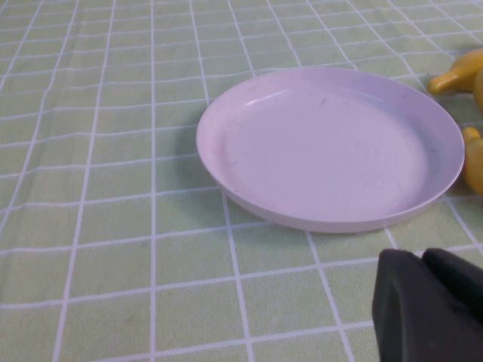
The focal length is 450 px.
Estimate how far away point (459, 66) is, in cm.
37.2
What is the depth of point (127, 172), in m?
0.331
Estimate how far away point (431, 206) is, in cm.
29.0
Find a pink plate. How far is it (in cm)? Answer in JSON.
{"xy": [332, 147], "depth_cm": 33.6}
